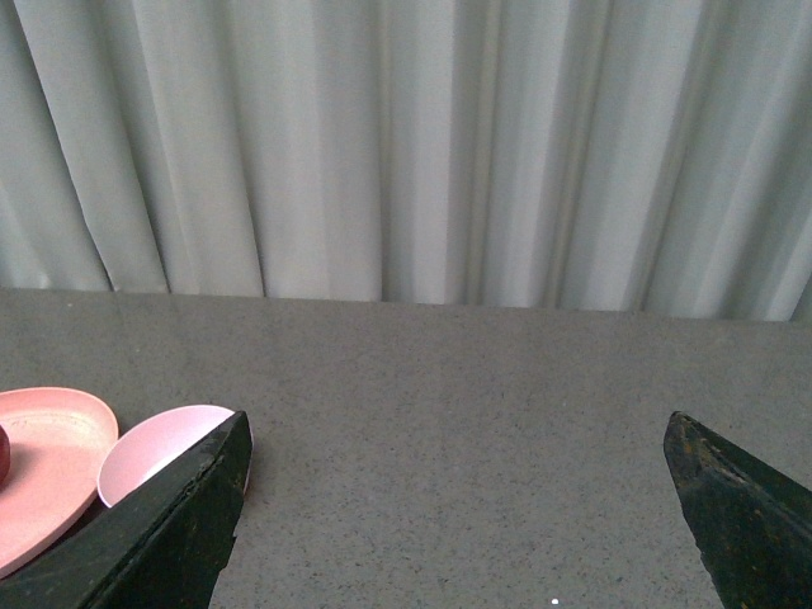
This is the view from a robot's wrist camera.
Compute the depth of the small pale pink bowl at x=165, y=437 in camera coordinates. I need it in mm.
459 mm
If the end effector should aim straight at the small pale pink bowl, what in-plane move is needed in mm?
Left by 229 mm / down by 260 mm
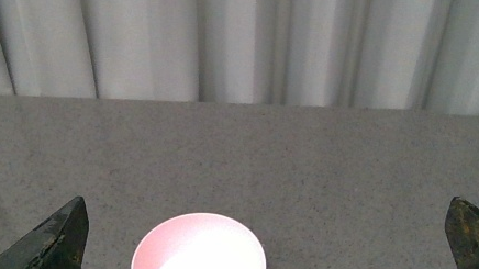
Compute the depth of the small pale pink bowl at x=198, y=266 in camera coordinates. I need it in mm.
443 mm
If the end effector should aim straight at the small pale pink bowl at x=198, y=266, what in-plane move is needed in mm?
Left by 33 mm / down by 290 mm
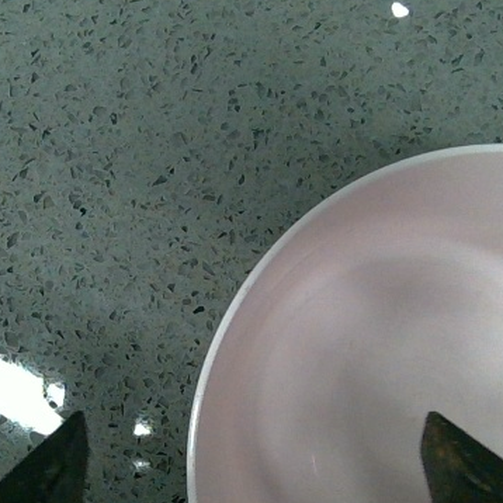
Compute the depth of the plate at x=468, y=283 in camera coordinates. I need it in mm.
142 mm
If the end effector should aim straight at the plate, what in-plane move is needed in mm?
Right by 61 mm / up by 3 mm
